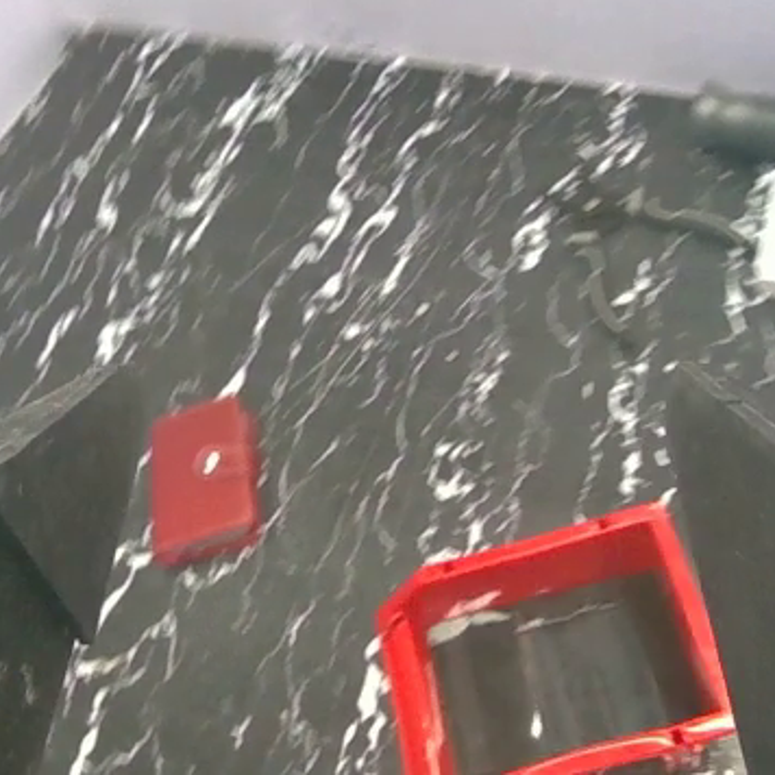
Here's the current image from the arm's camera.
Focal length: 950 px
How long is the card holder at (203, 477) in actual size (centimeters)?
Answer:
Approximately 11.3 centimeters
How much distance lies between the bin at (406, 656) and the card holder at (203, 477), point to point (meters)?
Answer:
Approximately 0.209 meters
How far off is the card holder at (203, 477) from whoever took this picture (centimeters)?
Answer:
Approximately 66.8 centimeters
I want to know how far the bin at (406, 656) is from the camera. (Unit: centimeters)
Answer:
Approximately 53.6 centimeters
